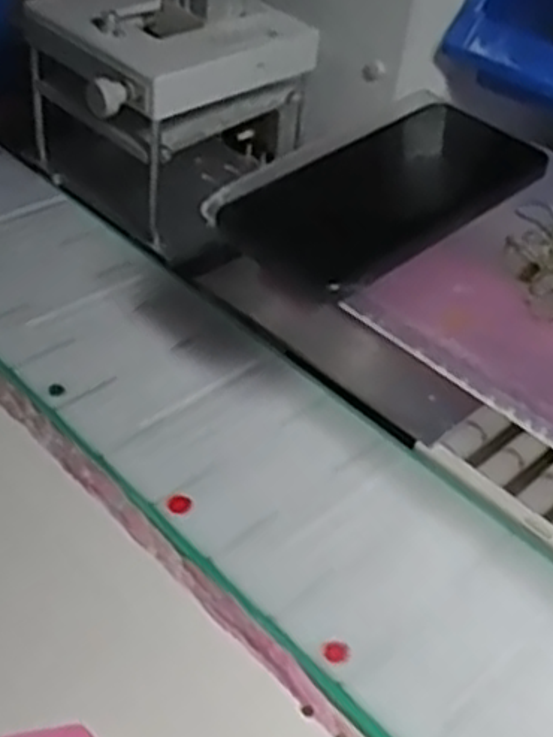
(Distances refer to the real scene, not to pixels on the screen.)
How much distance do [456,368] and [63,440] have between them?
0.635 feet

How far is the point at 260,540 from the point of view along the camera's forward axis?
422mm

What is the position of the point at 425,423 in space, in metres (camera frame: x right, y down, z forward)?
(0.076, 0.028, 0.495)

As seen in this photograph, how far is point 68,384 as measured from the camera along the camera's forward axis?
0.48 meters

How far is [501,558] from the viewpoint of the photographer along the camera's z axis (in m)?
0.43

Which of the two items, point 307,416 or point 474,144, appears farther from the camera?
point 474,144

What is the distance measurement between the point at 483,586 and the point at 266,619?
0.09 metres

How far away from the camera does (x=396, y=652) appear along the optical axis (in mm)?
388

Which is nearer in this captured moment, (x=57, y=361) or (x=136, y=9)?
(x=57, y=361)

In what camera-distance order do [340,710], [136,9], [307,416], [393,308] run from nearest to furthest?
1. [340,710]
2. [393,308]
3. [307,416]
4. [136,9]

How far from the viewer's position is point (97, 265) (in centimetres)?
56.3

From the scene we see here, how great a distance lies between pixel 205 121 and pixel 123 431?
0.674 ft

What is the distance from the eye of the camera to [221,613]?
1.324ft

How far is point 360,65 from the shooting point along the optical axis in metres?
0.59

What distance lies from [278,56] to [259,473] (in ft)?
0.86

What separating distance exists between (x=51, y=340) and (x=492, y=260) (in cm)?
23.1

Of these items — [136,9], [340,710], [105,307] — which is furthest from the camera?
[136,9]

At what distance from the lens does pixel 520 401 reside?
0.38 m

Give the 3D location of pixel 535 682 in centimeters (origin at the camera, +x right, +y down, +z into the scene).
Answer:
(10.1, 12.2, 38.3)

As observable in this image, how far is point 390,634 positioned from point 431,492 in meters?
0.08

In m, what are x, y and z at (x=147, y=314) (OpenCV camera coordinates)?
(-0.071, -0.030, 0.536)

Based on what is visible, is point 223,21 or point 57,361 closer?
point 57,361

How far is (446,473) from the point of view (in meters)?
0.47
